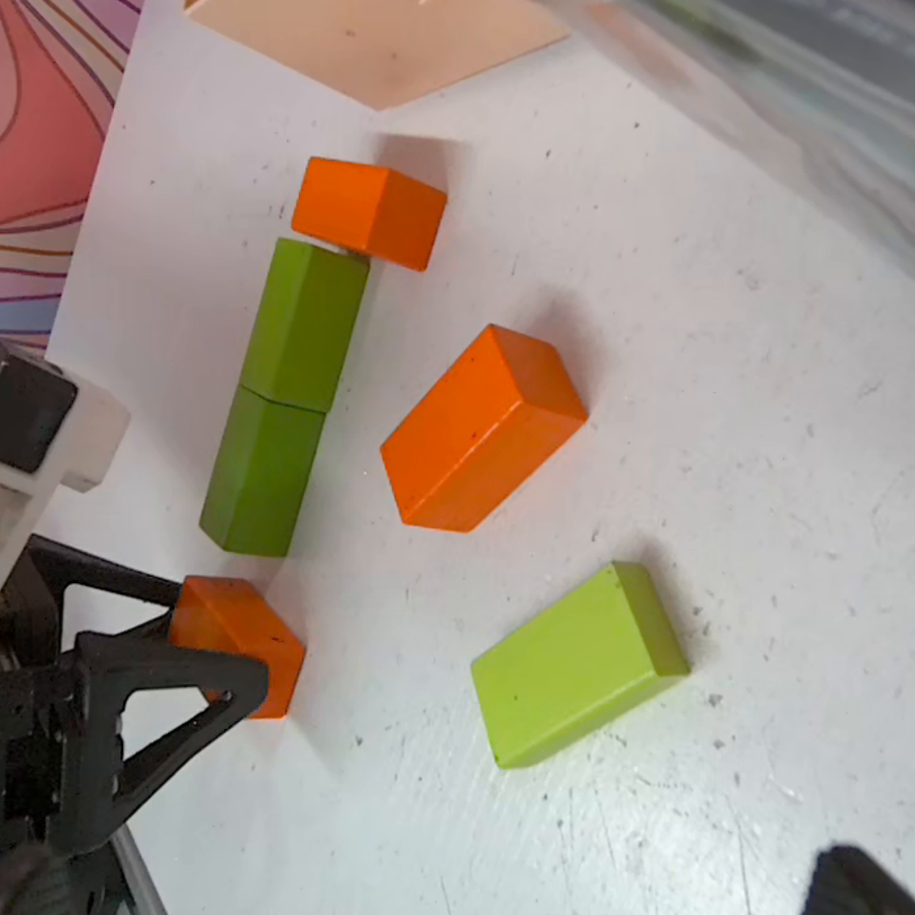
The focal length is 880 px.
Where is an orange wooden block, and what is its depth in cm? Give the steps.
Pixel: (220, 615)
Endpoints: (182, 586), (294, 687)
Size in the image = √((294 - 182)² + (687 - 586)²) = 151 px
Real size ≈ 6.3 cm
Depth = focal length × real size / size in the image = 880 × 6.3 / 151 = 36.7 cm
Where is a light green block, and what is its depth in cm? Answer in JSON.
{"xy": [587, 660], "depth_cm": 23.2}
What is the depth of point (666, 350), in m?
0.249
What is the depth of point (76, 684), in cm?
28.4
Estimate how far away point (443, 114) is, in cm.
34.9
